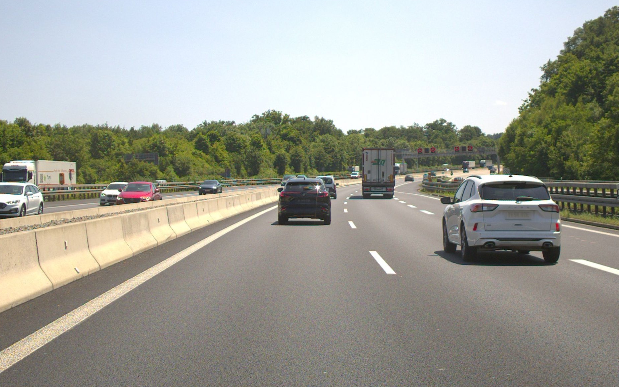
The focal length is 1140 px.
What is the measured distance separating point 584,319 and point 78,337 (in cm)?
551

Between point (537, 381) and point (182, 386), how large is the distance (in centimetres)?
274

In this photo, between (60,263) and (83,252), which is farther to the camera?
(83,252)

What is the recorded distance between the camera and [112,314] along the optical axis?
12669 mm

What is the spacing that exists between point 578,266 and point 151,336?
11122mm

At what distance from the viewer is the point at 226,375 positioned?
8847mm

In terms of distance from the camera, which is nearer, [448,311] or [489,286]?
[448,311]

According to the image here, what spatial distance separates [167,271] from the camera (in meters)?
18.7

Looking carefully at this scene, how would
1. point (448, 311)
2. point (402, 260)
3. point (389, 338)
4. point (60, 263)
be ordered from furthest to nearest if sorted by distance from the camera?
point (402, 260) > point (60, 263) > point (448, 311) > point (389, 338)

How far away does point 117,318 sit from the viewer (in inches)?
497

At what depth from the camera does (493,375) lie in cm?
891

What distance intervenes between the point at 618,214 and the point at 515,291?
94.7 feet

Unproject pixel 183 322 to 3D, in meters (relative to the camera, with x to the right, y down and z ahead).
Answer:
(-1.35, 1.37, 12.13)

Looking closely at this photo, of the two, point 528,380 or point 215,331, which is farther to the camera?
point 215,331

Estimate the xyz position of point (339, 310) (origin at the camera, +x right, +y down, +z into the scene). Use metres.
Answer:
(0.35, 1.37, 13.50)

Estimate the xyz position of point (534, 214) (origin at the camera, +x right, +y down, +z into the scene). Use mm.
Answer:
(3853, 367, 19530)

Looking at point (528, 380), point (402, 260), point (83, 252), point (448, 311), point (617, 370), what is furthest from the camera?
point (402, 260)

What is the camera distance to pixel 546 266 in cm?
2044

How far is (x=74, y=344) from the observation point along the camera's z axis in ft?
34.2

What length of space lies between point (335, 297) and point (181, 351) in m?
5.23

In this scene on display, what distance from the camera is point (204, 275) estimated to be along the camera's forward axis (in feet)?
59.2

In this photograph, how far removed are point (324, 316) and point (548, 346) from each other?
304cm

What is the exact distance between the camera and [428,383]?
8.73m
